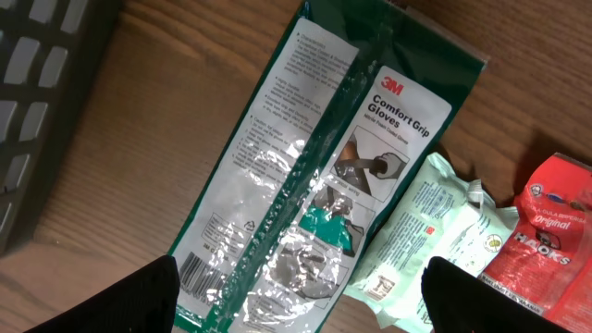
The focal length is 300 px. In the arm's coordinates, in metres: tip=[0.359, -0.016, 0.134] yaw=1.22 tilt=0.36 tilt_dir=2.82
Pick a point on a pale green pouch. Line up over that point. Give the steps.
Pale green pouch: pixel (447, 223)
Going straight down, the gripper lands at: (298, 195)
Offset right in the image ≈ 0.106 m
Offset up in the image ≈ -0.017 m
Image right, in the arm's axes = (cos(yaw), sin(yaw)) = (cos(1.22), sin(1.22)) = (0.344, 0.939)
Image up, in the arm's axes = (-sin(yaw), cos(yaw)) = (-0.939, 0.344)
Move = offset right × image right + offset up × image up = 0.106 × (0.344, 0.939) + (-0.017) × (-0.939, 0.344) = (0.052, 0.094) m
Target = tip + move = (0.359, -0.016) + (0.052, 0.094) = (0.411, 0.078) m
Distance to move = √(0.052² + 0.094²) = 0.107 m
Lined up already (within 0.02 m)? 0.107 ≥ 0.02, so no
